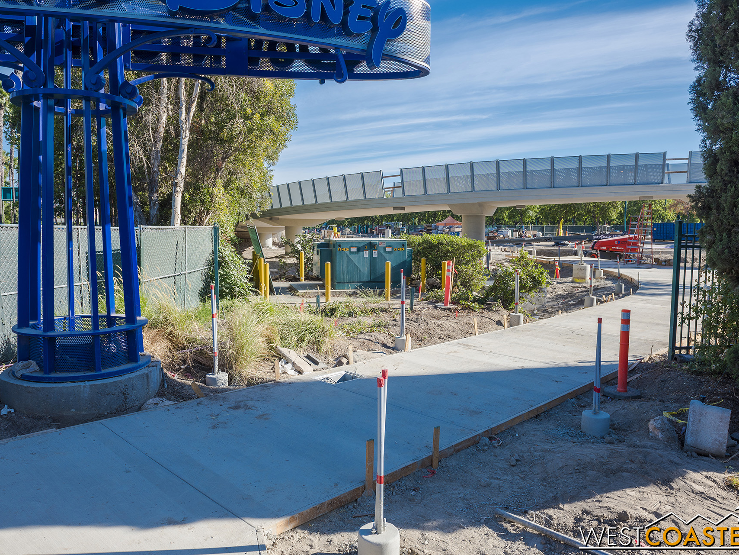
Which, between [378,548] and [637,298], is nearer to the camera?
[378,548]

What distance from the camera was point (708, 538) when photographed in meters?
3.86

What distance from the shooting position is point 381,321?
40.8 feet

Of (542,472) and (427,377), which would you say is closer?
(542,472)

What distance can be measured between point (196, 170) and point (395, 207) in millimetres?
13810

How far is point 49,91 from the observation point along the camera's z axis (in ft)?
20.0

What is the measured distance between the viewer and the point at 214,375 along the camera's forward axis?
7456 mm

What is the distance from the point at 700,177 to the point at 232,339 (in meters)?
22.1

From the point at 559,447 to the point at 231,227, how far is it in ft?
63.2

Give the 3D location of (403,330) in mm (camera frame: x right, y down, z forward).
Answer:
(657, 1011, 10388)

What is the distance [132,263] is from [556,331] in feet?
27.7

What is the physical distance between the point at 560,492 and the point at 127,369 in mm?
5074

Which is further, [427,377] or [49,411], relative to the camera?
[427,377]

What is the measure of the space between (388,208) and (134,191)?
15.8 m

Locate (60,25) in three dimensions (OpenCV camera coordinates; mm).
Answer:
(-3946, -3209, 6857)

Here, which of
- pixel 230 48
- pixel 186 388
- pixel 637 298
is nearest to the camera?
pixel 186 388

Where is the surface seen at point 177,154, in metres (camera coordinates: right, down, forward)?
(-6.73, -4.31, 18.90)

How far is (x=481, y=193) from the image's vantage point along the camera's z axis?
2661 centimetres

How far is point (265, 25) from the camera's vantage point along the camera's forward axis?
22.2 feet

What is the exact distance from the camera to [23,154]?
6519 millimetres

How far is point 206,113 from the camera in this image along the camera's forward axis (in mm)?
19627

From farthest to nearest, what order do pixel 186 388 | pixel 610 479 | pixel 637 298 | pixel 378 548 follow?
pixel 637 298 > pixel 186 388 > pixel 610 479 > pixel 378 548

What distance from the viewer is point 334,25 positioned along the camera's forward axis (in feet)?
24.0
